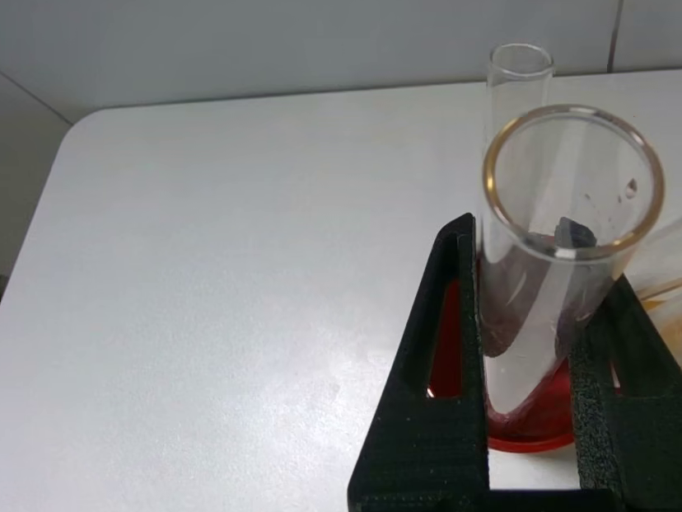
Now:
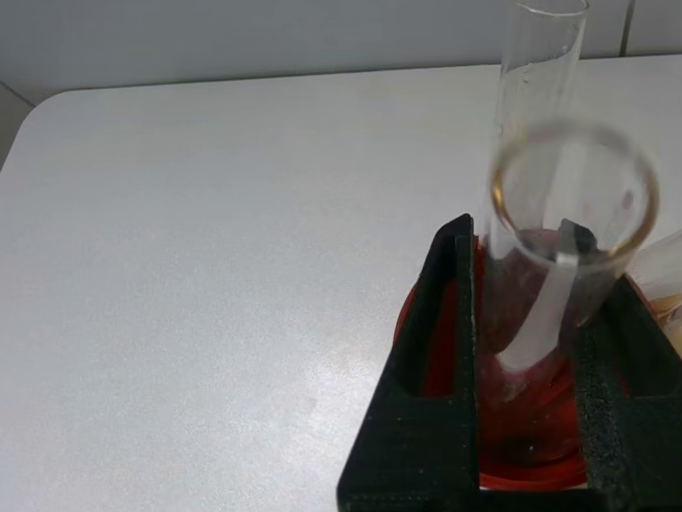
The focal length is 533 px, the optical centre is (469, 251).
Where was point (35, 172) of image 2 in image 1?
[76, 185]
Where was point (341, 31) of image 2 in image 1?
[354, 54]
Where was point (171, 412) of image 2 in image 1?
[210, 399]
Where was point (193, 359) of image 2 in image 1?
[227, 352]
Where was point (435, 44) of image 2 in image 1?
[439, 63]
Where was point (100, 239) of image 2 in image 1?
[139, 245]
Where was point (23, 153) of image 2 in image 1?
[64, 167]
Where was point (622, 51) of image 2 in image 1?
[609, 68]
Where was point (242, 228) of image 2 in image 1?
[268, 234]
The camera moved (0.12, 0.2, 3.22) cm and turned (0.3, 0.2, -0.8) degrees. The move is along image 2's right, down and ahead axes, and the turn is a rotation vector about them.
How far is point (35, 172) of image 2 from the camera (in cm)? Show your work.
Match in image 1: (76, 185)
Lens distortion: too large to triangulate
Depth by eye ≈ 33.4 cm
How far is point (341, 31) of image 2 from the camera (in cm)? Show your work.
Match in image 1: (354, 54)
Lens distortion: small
Corrected for the turn = (354, 54) rotated by (-0.3, -0.2, 0.8) degrees = (355, 55)
Disparity in y = 55 - 31 = 24 px
Pixels from centre = 55 - 251 = -196 px
Depth = (focal length · move down - pixels from centre · move ahead) / disparity = (533 · 0.2 - (-196) · 3.22) / 24 = (106.6 - (-631.12)) / 24 = 737.72 / 24 = 30.7 cm
